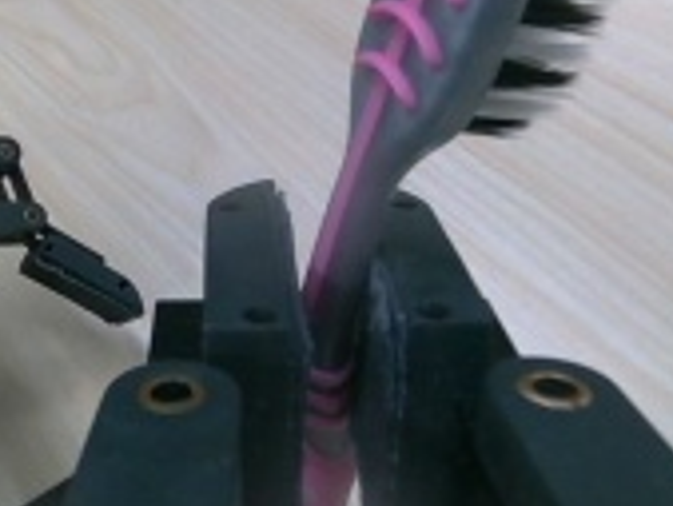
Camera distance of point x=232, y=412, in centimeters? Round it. around 7 cm
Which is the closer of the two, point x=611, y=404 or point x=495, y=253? point x=611, y=404
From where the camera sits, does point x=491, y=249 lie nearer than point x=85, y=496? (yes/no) no
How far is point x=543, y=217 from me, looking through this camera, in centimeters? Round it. around 30 cm
